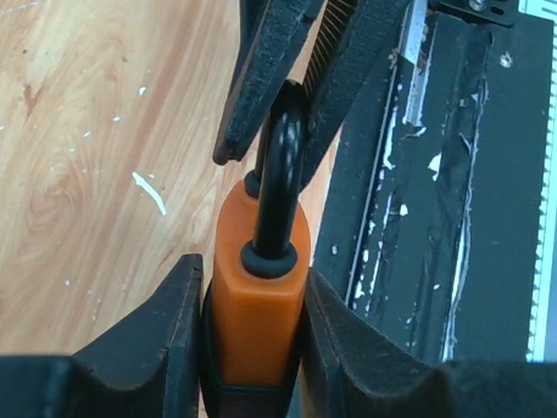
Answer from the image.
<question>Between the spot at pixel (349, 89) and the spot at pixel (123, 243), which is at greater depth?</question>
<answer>spot at pixel (123, 243)</answer>
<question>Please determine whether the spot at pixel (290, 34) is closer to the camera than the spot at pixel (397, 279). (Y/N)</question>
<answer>Y</answer>
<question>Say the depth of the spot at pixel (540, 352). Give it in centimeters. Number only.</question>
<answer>34.1</answer>
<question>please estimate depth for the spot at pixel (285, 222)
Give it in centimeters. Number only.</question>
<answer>9.1</answer>
